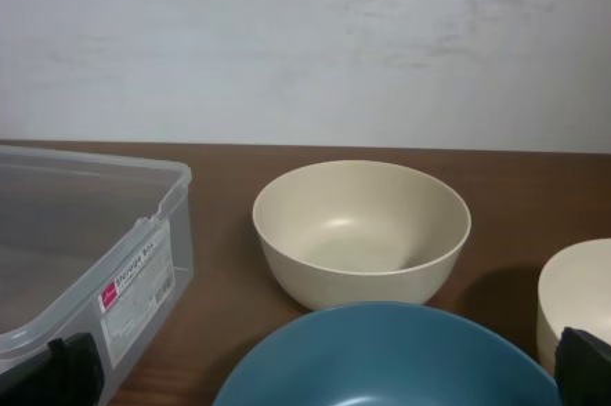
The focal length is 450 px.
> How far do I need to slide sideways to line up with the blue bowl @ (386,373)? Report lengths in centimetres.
Right by 4.0 centimetres.
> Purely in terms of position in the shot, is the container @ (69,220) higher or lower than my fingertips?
Higher.
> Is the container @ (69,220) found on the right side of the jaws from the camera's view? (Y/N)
N.
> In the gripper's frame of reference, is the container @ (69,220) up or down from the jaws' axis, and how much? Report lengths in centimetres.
Down by 10.7 centimetres.
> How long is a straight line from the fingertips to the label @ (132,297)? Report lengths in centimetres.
Approximately 20.7 centimetres.
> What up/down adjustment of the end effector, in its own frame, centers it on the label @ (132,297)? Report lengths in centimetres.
Down by 9.7 centimetres.
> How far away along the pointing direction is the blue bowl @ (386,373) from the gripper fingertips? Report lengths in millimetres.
Approximately 124 millimetres.
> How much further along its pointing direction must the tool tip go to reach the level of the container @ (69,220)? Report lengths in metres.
Approximately 0.262 metres.
